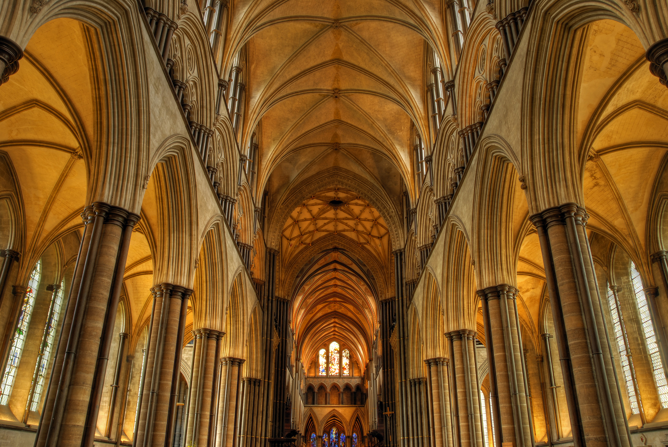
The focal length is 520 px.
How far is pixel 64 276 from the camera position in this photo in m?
17.4

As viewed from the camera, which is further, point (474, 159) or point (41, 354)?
point (41, 354)

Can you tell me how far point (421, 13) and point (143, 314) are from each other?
52.6ft

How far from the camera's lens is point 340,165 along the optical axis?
26.1 metres

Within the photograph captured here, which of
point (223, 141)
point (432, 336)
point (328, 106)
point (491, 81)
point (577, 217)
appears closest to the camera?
point (577, 217)

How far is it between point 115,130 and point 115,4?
77.1 inches

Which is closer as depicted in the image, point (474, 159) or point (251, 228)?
point (474, 159)

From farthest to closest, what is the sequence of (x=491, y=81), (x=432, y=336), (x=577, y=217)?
(x=432, y=336)
(x=491, y=81)
(x=577, y=217)

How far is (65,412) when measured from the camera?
689 cm

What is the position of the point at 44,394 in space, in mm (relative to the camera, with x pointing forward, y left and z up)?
(16031, 8959, -5276)

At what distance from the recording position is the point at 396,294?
24141mm

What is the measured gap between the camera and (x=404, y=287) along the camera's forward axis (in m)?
23.7

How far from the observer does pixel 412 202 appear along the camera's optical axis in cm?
2150

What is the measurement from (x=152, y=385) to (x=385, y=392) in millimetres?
17527

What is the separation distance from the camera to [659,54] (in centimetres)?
561

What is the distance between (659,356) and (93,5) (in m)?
16.2

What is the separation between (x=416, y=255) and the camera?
70.3ft

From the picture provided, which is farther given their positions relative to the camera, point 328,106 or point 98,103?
point 328,106

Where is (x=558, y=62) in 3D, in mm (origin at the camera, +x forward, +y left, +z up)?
(8445, -3655, 2618)

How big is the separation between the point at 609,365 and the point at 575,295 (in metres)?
1.04

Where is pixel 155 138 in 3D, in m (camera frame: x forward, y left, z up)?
(9.52, 3.28, 1.56)

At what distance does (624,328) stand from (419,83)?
10.6 m

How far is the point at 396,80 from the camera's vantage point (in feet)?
63.1
